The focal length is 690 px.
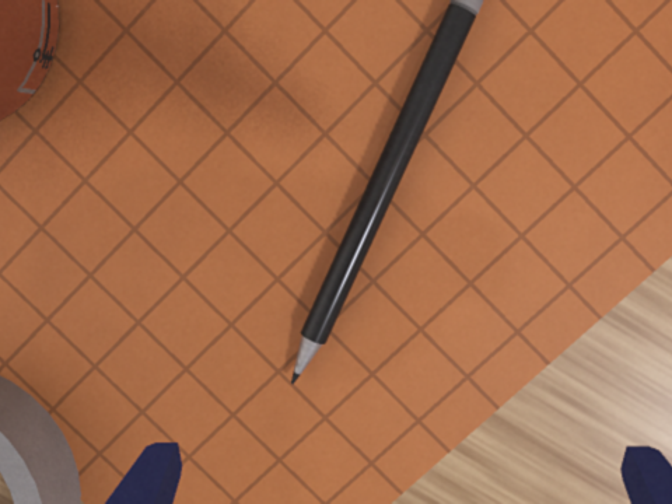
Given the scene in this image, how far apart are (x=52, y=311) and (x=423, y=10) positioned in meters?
0.161

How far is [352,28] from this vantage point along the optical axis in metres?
0.218

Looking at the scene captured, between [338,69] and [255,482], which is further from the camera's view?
[255,482]

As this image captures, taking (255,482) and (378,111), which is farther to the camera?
(255,482)

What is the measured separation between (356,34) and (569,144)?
0.251 ft

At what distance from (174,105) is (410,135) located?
79mm

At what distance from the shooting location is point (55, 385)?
24.7 cm

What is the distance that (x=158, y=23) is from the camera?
224mm

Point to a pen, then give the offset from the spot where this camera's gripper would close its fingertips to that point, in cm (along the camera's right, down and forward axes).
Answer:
(385, 177), offset (0.4, -6.0, 9.2)

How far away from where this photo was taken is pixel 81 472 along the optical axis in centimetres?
25.2

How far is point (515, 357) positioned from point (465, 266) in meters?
0.036

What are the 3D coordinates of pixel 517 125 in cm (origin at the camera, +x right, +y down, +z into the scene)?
(5.8, -4.1, 21.7)

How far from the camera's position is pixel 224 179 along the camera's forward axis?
9.04 inches

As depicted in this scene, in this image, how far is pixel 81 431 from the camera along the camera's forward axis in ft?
0.817

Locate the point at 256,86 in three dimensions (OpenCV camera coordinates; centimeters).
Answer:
(-2.5, -5.4, 22.4)

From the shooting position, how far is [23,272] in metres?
0.242

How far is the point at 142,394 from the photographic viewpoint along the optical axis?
24.4cm
